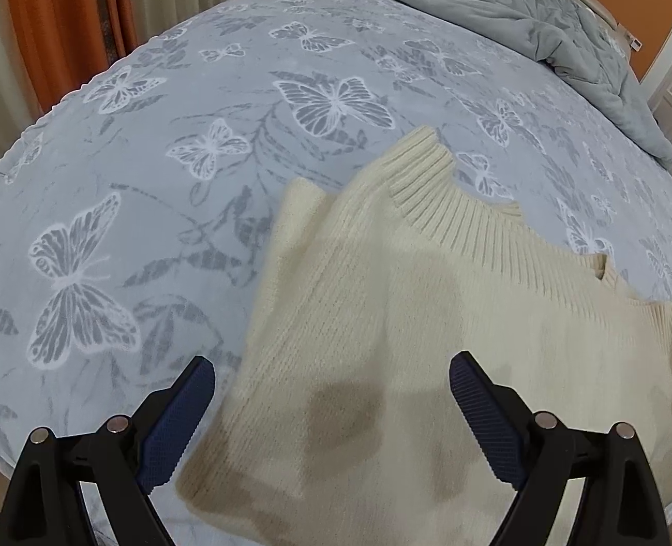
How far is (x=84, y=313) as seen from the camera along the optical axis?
16.0 cm

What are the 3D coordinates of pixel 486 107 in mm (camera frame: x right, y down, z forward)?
(225, -243, 391)

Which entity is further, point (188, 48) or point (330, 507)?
point (188, 48)

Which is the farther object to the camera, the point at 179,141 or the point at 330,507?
the point at 179,141

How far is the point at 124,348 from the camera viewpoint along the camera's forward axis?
15.8cm

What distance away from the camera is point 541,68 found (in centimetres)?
68.1

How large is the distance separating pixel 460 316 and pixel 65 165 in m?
0.35

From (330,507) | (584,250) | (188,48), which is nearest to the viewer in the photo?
(330,507)

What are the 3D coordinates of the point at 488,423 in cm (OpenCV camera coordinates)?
(4.7, 4.6, 8.2)

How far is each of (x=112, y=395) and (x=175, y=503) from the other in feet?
0.24

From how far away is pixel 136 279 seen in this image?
179 millimetres

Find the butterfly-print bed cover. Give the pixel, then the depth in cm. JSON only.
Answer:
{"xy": [134, 199], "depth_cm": 20.5}

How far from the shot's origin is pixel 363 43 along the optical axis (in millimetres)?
418

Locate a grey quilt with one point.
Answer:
[527,18]

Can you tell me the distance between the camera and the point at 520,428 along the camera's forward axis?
6.8 cm

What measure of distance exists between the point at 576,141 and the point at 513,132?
8.60 inches

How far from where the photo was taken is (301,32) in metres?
0.41

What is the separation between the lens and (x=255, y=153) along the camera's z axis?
0.25 meters

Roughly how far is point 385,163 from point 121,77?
0.36m

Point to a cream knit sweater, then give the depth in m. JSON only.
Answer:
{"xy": [382, 323], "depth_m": 0.159}
